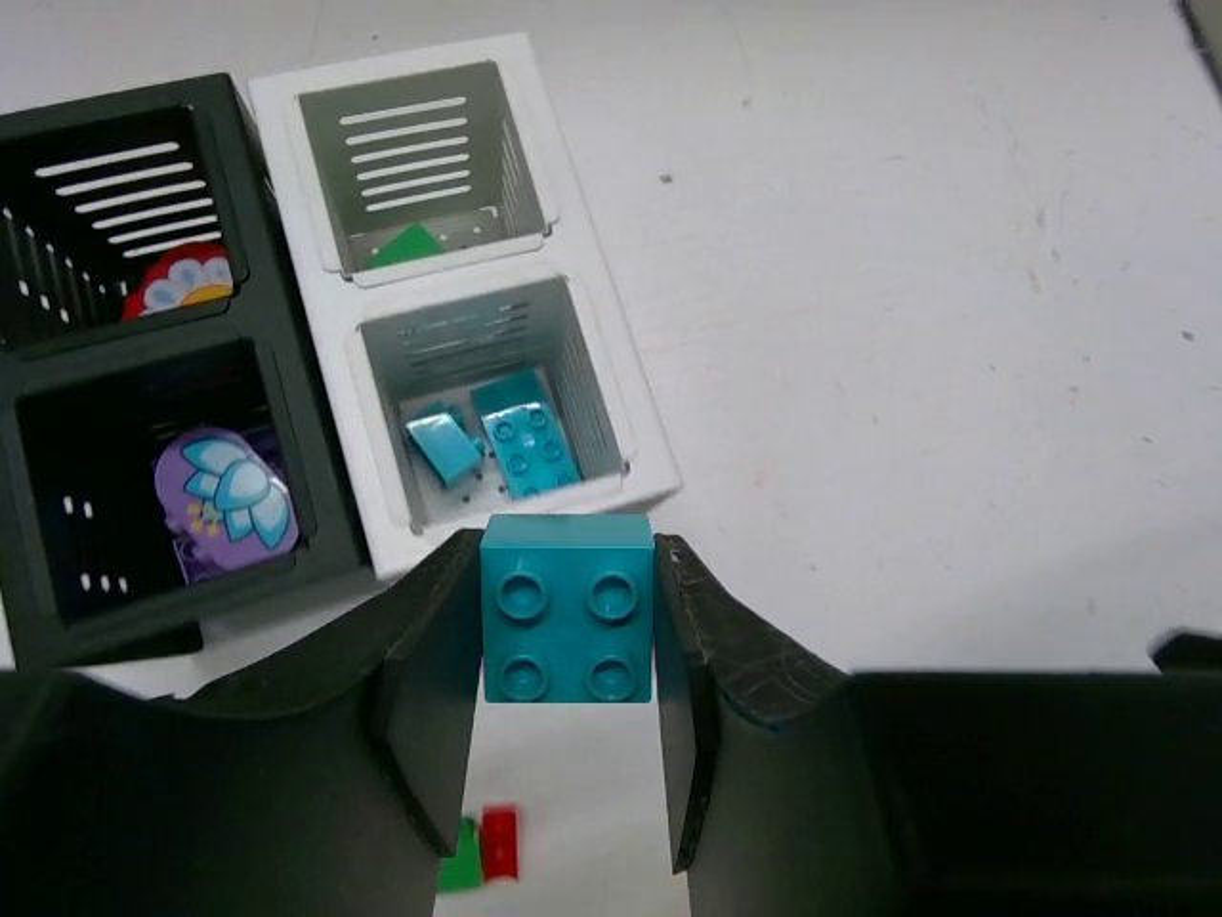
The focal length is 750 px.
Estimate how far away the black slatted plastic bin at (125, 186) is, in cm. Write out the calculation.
True size ≈ 22.6 cm
Opposite edges: (84, 99), (197, 641)
Size in pixels = sqrt((197 - 84)^2 + (641 - 99)^2) = 554 px
Distance from the camera = focal length * true size / size in pixels = 750 * 22.6 / 554 = 30.6 cm
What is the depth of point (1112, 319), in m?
0.448
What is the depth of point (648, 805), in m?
0.361
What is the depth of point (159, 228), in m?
0.325
